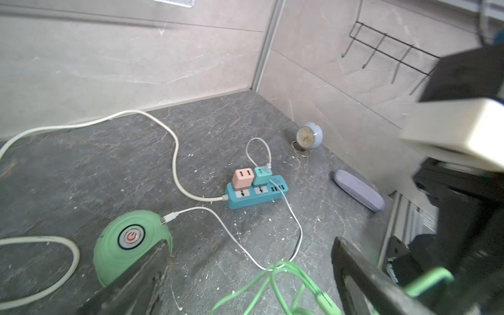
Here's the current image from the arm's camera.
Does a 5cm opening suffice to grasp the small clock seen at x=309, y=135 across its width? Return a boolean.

false

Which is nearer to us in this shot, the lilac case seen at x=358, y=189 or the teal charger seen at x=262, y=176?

the teal charger

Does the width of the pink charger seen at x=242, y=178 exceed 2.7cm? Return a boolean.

true

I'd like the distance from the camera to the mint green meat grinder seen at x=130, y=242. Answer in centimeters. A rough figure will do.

22cm

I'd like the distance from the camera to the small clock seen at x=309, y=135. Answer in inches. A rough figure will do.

24in

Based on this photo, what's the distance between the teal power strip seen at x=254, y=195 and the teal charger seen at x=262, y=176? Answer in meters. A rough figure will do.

0.05m

